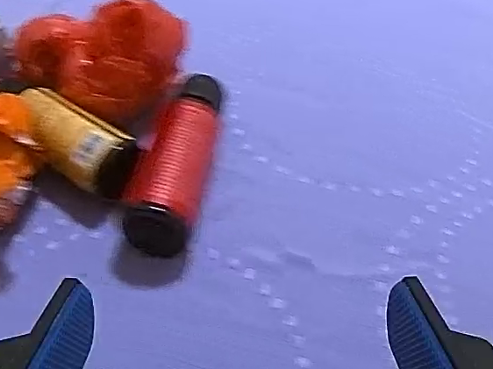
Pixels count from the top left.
> To reach the yellow-labelled bottle at pixel (73,132), which way would the red cylinder bottle at pixel (172,156) need to slide across the image, right or left?
left
> Is the red cylinder bottle at pixel (172,156) too wide to fit between gripper fingers that open to 4 cm?
no
